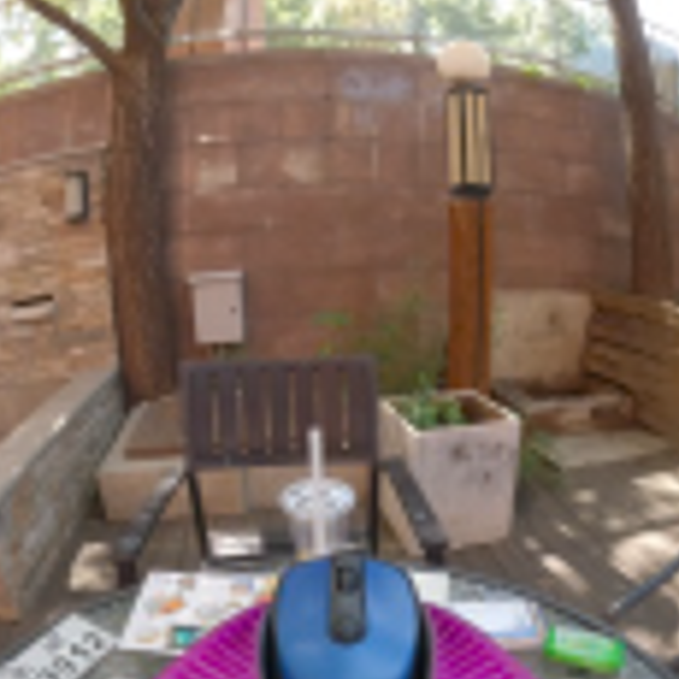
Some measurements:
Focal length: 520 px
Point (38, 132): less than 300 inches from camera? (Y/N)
Y
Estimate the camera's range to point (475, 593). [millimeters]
540 millimeters
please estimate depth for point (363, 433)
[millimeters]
1221 millimeters
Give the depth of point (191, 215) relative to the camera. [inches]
125.7 inches
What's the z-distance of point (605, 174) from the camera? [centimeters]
349.4 centimeters
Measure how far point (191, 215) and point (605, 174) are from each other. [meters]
3.036 meters
